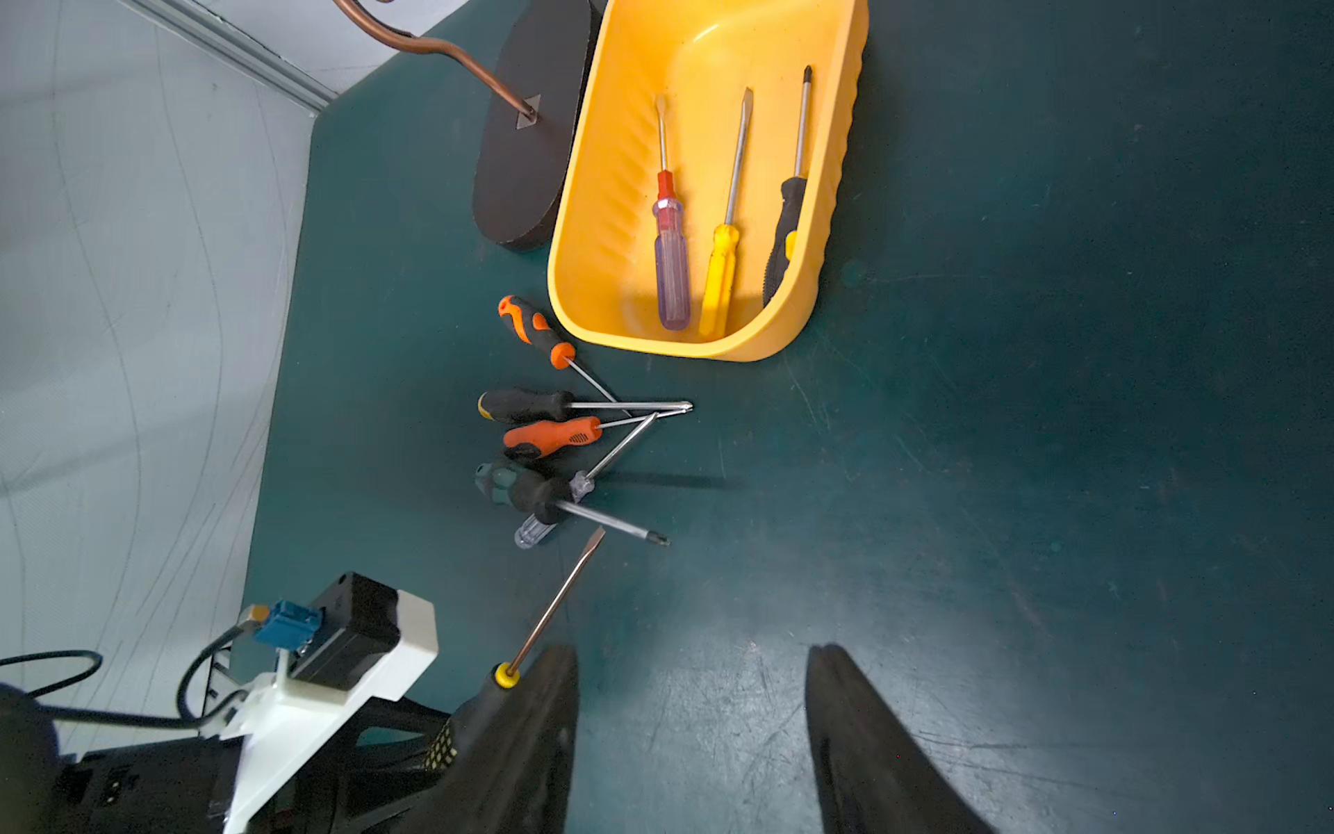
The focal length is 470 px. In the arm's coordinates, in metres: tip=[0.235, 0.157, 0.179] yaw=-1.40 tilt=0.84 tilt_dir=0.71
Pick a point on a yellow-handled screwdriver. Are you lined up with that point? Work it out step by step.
Yellow-handled screwdriver: at (725, 235)
Spot straight below the gripper: (841, 588)
Error right in the image ≈ -0.052 m
Error up in the image ≈ 0.195 m
Image right, in the arm's axes = (cos(yaw), sin(yaw)) = (cos(-1.40), sin(-1.40)) = (0.170, -0.985)
Image up, in the arm's axes = (-sin(yaw), cos(yaw)) = (0.985, 0.170)
Move = error right × image right + error up × image up = -0.052 × (0.170, -0.985) + 0.195 × (0.985, 0.170) = (0.183, 0.084) m
Goal = tip + move = (0.235, 0.157) + (0.183, 0.084) = (0.418, 0.241) m
Distance to move = √(0.183² + 0.084²) = 0.201 m
Lined up (within 0.02 m)? 0.201 ≥ 0.02, so no
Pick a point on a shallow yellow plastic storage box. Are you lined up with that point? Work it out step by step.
Shallow yellow plastic storage box: at (697, 50)
Spot straight below the gripper: (841, 588)
Error right in the image ≈ -0.073 m
Error up in the image ≈ 0.344 m
Image right, in the arm's axes = (cos(yaw), sin(yaw)) = (cos(-1.40), sin(-1.40)) = (0.170, -0.985)
Image up, in the arm's axes = (-sin(yaw), cos(yaw)) = (0.985, 0.170)
Move = error right × image right + error up × image up = -0.073 × (0.170, -0.985) + 0.344 × (0.985, 0.170) = (0.326, 0.130) m
Goal = tip + move = (0.235, 0.157) + (0.326, 0.130) = (0.561, 0.287) m
Distance to move = √(0.326² + 0.130²) = 0.351 m
Lined up (within 0.02 m)? 0.351 ≥ 0.02, so no
